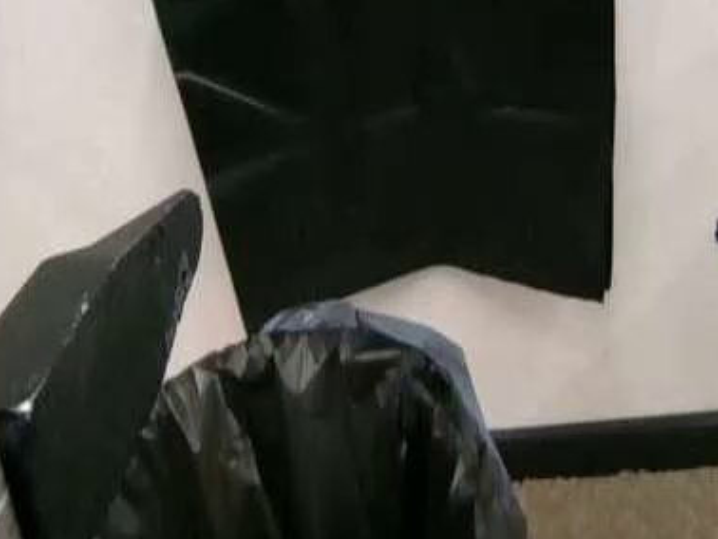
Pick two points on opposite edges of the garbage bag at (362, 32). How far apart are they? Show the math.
Actual span ≈ 29.5 cm
Endpoints: (165, 35), (613, 30)
Apparent span = √((613 − 165)² + (35 − 30)²) = 448 px
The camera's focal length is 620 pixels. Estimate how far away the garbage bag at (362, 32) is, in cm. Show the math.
Depth = focal length × actual span ÷ apparent span = 620 × 29.5 ÷ 448 = 40.8 cm
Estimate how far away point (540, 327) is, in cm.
55.1
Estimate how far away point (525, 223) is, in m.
0.461
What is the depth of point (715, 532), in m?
0.546
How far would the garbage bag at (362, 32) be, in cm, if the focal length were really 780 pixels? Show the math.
Depth = focal length × actual span ÷ apparent span = 780 × 29.5 ÷ 448 = 51.4 cm
